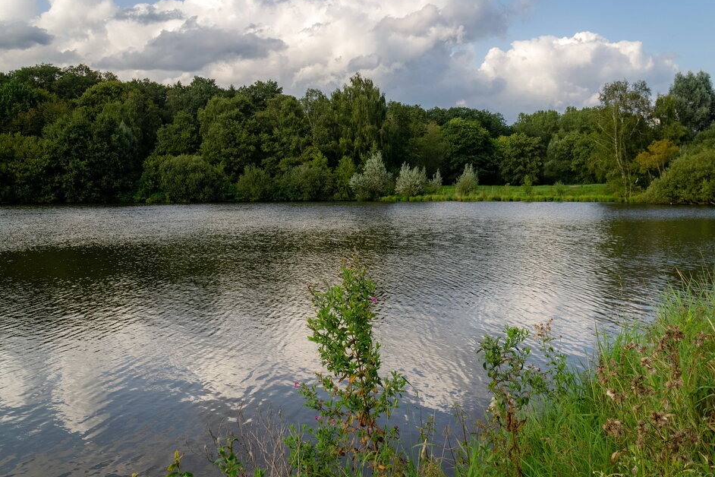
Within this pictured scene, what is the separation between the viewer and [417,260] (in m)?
19.4

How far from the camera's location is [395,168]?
7141cm

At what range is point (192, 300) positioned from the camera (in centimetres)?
1406

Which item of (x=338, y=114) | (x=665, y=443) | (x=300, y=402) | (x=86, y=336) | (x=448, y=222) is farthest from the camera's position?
(x=338, y=114)

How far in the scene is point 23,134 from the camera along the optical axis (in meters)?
71.8

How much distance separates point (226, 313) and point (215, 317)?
396mm

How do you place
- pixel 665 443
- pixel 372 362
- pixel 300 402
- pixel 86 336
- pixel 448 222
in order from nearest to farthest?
1. pixel 665 443
2. pixel 372 362
3. pixel 300 402
4. pixel 86 336
5. pixel 448 222

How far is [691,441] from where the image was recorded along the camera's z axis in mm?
2670

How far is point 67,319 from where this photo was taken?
1240cm

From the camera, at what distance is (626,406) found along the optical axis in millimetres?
4881

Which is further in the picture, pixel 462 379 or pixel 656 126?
pixel 656 126

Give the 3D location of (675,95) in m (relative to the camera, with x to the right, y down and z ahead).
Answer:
(41.80, -18.82, 65.44)

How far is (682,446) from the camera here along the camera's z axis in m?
2.63

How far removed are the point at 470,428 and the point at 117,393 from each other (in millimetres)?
5264

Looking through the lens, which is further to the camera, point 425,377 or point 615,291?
point 615,291

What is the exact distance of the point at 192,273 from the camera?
58.8 feet

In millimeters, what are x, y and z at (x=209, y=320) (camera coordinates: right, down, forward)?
(-3286, 1837, 12047)

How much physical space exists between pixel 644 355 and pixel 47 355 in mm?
9739

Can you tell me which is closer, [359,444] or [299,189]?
[359,444]

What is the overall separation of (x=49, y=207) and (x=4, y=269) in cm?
4120

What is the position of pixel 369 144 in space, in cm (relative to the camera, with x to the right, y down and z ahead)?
(164, -1254, 6944)

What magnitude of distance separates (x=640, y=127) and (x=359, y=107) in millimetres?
34537

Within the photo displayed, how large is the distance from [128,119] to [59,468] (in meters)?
78.1
